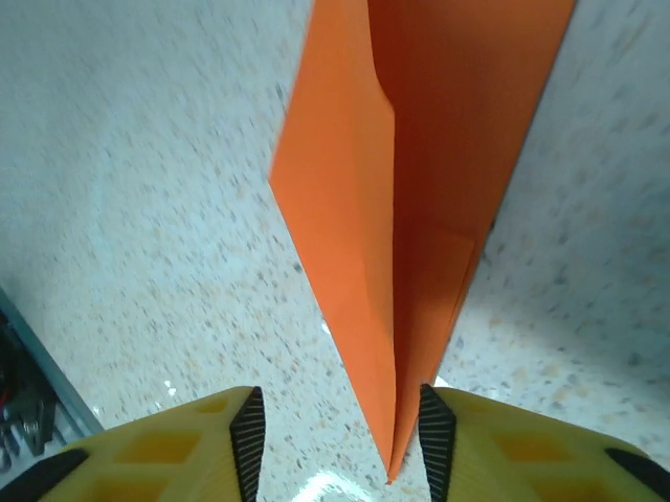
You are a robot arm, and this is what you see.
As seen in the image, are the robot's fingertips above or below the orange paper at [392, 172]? Below.
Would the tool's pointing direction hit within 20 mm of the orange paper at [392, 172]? no
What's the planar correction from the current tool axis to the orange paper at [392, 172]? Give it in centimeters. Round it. 2 cm right / 4 cm up.
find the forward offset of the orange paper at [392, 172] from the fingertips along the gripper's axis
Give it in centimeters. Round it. About 7 cm.
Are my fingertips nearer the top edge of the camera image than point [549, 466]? Yes.
